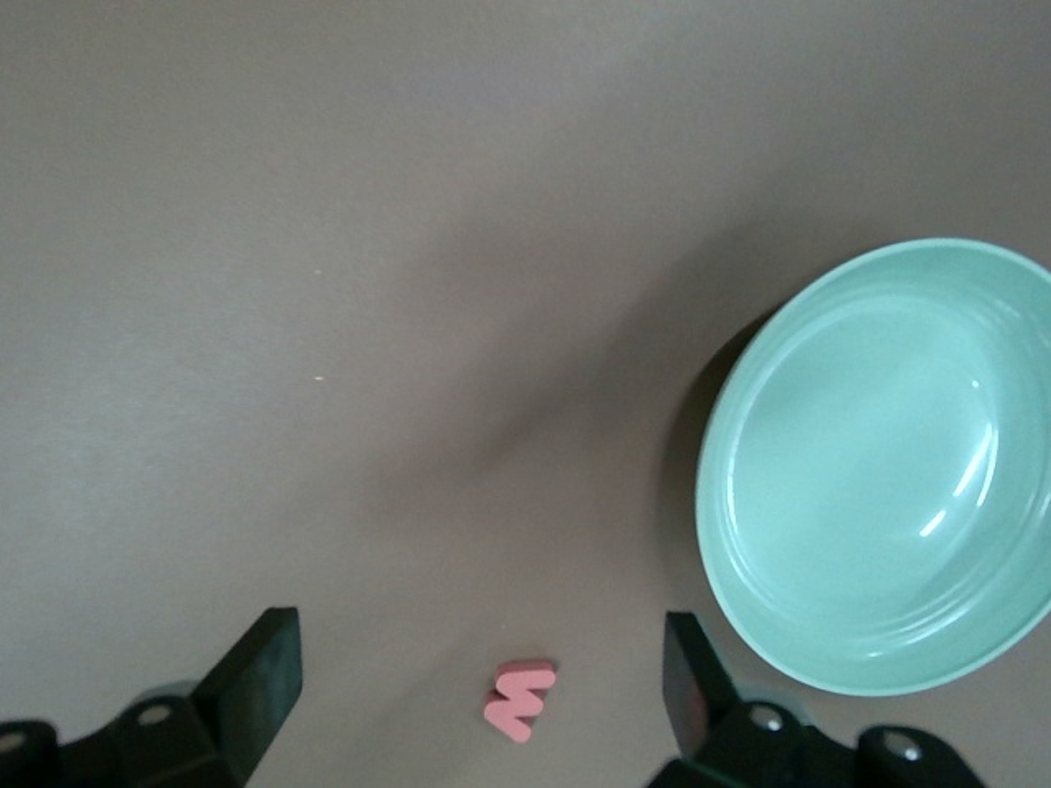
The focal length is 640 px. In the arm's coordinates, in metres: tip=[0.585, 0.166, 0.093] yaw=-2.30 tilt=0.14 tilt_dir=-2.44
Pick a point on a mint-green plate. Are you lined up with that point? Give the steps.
Mint-green plate: at (874, 480)
Where the gripper would land: (468, 510)
Offset right in the image ~ 0.180 m
Offset up in the image ~ 0.005 m
Image right, in the arm's axes = (cos(yaw), sin(yaw)) = (cos(-2.30), sin(-2.30)) = (-0.666, -0.746)
Image up, in the arm's axes = (-sin(yaw), cos(yaw)) = (0.746, -0.666)
Move = offset right * image right + offset up * image up = 0.180 * (-0.666, -0.746) + 0.005 * (0.746, -0.666) = (-0.116, -0.138) m
Goal = tip + move = (0.585, 0.166) + (-0.116, -0.138) = (0.469, 0.028) m
Length of the move = sqrt((-0.116)**2 + (-0.138)**2) = 0.180 m
Lined up (within 0.02 m)? 0.180 >= 0.02, so no
